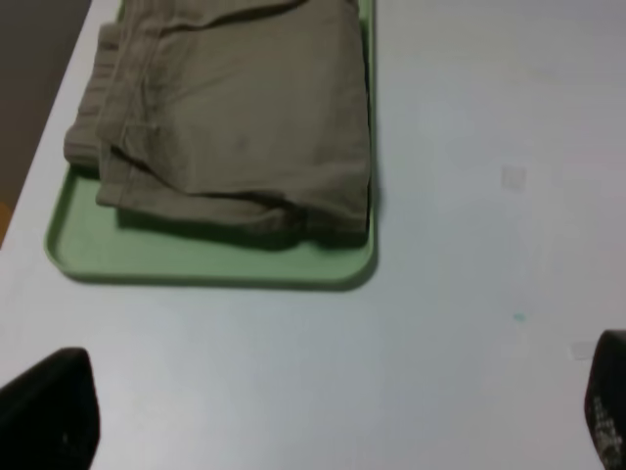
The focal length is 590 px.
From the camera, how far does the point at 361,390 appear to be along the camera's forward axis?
1.377ft

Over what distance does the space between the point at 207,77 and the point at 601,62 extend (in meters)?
0.383

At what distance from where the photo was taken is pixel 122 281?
1.545ft

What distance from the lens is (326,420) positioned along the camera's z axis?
1.342 ft

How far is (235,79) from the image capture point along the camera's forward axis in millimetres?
539

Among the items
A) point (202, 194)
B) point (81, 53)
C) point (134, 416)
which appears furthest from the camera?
point (81, 53)

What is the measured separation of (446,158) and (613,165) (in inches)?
5.62

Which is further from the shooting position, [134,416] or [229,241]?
[229,241]

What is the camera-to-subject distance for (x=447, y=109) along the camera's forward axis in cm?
56.2

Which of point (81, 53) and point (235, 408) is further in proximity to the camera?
point (81, 53)

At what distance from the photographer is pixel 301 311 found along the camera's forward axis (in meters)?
0.453

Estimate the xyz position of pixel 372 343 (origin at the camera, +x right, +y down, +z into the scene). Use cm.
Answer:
(4.4, 8.2, 43.8)

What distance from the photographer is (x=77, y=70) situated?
0.600 meters

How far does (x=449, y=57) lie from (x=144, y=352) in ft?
1.322

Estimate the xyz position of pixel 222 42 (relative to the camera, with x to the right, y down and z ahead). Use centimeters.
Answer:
(-8.4, -17.8, 56.3)

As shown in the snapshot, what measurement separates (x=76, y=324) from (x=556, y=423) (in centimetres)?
35.0

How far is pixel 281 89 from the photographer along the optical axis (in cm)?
52.2

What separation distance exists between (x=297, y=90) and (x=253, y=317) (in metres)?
0.201

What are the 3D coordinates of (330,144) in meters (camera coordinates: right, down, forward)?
(0.015, -0.071, 0.481)

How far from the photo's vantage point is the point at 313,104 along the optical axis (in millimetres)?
504

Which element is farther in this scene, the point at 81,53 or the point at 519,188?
the point at 81,53

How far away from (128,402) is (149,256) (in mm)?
117

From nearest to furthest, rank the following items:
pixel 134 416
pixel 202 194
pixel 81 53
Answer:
1. pixel 134 416
2. pixel 202 194
3. pixel 81 53
